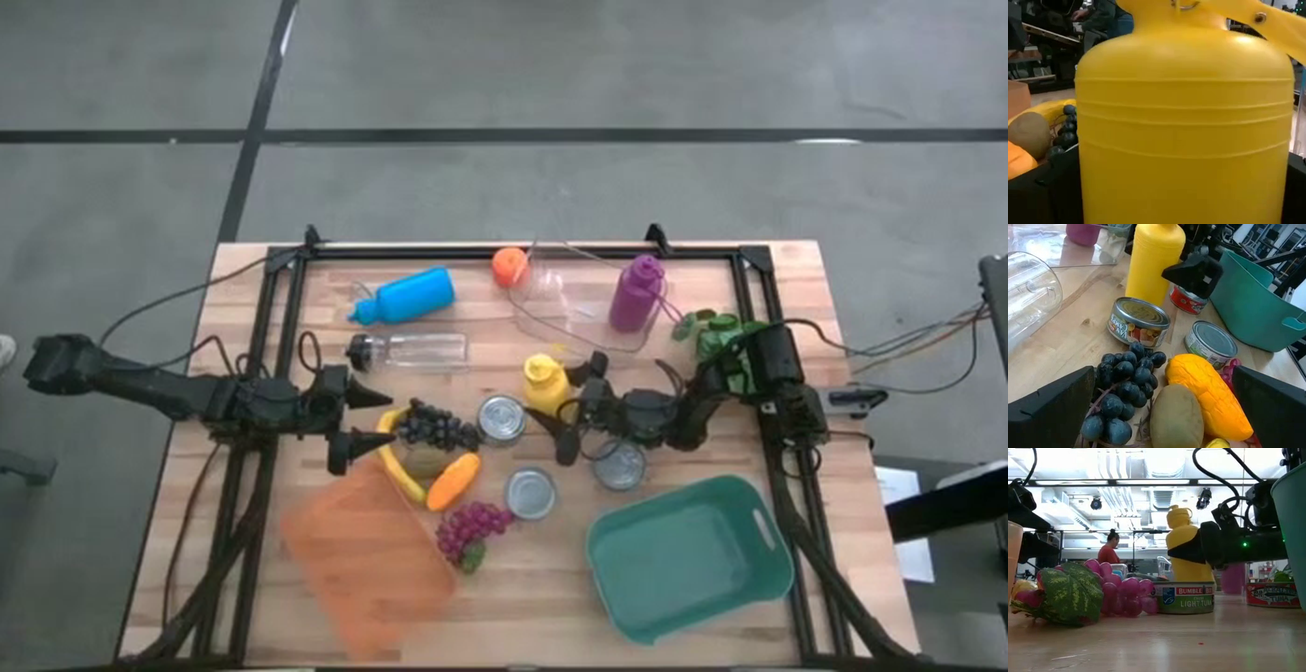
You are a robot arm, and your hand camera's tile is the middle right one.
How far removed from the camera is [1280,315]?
403 mm

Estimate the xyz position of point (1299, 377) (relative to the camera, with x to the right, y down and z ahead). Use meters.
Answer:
(0.314, 0.091, 0.456)

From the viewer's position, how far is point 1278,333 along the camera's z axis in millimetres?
433

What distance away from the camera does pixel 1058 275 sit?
32.7 cm

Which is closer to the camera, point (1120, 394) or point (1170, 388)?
point (1120, 394)

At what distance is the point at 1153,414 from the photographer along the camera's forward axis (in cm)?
18.8

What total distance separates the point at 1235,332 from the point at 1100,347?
32.5 centimetres

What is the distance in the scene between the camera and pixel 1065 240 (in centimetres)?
43.4

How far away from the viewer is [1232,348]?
33.6 centimetres

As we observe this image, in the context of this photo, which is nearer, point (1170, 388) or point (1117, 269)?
point (1170, 388)

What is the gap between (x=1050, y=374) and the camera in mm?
193

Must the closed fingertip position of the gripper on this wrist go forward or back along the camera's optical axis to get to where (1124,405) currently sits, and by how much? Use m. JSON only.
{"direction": "forward", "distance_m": 0.060}

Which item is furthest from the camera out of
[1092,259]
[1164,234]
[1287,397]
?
[1092,259]

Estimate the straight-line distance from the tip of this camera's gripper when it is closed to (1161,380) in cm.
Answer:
15.2

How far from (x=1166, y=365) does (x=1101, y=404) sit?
0.115 m

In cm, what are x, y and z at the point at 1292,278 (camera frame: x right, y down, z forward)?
(43.8, -18.4, 66.9)

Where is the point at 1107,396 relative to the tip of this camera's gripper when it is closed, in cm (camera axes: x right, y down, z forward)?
(-4.6, 3.0, 5.7)

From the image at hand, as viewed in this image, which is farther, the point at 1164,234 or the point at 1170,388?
the point at 1164,234

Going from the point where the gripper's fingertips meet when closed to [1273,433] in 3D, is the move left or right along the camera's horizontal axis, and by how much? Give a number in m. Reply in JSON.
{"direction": "right", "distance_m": 0.041}

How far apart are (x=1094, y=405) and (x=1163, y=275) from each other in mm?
202

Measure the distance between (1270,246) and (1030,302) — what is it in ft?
14.590

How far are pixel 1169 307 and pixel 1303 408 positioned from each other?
363mm

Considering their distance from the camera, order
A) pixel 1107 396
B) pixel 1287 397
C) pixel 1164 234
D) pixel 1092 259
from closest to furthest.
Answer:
1. pixel 1287 397
2. pixel 1107 396
3. pixel 1164 234
4. pixel 1092 259

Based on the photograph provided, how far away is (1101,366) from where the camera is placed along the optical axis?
18.9cm

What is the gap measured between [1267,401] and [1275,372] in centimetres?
39.3

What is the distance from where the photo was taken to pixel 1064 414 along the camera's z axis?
73mm

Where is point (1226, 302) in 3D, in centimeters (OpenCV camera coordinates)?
(16.6, -8.0, 49.3)
